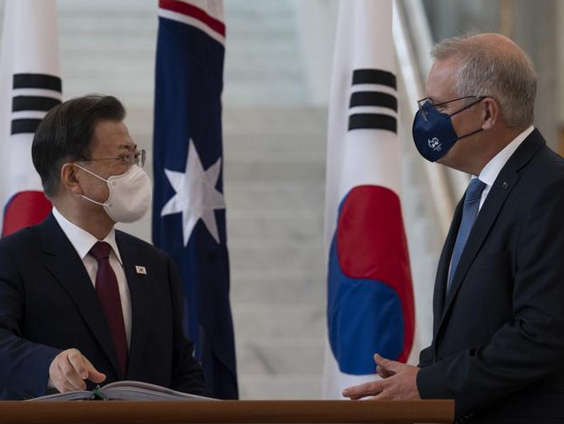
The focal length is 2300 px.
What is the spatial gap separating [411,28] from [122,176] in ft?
26.6

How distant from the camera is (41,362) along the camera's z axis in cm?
527

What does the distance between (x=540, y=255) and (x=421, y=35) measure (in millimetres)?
9012

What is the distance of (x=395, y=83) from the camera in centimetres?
863

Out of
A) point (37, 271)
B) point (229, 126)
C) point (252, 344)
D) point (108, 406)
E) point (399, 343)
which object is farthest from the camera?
point (229, 126)

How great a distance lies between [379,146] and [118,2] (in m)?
10.1

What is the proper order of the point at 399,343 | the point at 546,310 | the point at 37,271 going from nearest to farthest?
the point at 546,310 → the point at 37,271 → the point at 399,343

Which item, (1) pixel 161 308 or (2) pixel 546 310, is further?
(1) pixel 161 308

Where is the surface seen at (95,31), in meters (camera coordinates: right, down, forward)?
(-1.41, -1.36, 17.35)

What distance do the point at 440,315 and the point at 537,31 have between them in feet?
29.9

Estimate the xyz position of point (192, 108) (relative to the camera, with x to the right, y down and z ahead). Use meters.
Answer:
(-0.33, -0.38, 8.43)

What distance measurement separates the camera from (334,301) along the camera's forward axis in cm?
833

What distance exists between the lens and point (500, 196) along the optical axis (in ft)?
17.5

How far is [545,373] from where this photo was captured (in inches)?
195

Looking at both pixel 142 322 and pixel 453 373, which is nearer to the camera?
pixel 453 373

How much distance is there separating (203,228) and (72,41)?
8.75 meters

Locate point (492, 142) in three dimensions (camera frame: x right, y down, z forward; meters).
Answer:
(0.51, -0.17, 5.54)

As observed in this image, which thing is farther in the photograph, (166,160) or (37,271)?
(166,160)

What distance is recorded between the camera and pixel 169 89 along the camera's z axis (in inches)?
334

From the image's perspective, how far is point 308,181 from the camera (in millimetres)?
13437

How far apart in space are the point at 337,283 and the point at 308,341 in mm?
2868

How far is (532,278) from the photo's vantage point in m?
4.98

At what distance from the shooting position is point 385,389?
5.11 metres
